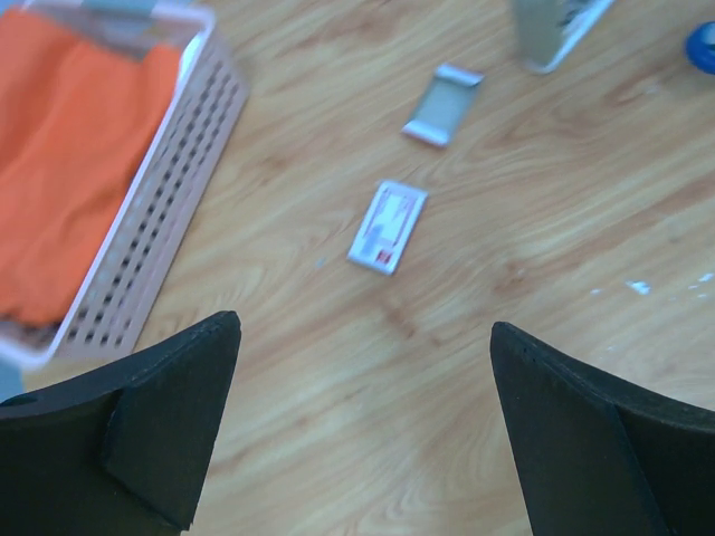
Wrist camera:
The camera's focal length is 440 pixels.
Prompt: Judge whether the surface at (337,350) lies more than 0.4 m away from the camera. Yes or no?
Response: no

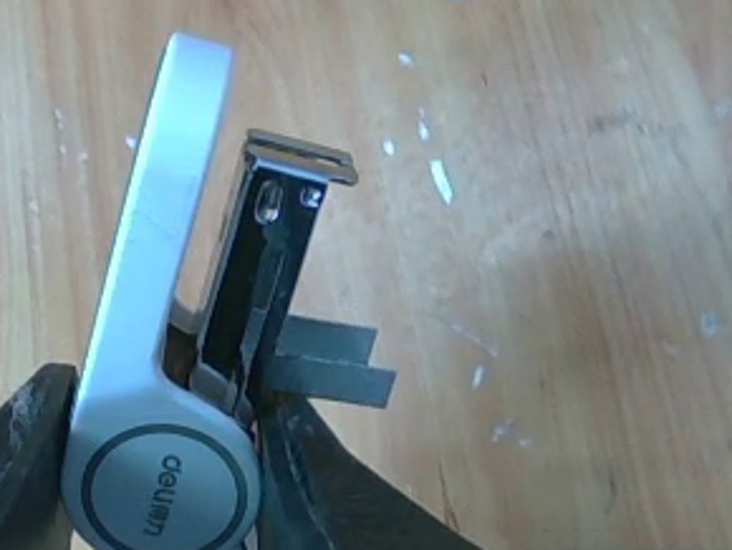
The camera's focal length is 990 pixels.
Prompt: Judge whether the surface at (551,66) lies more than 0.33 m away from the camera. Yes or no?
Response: no

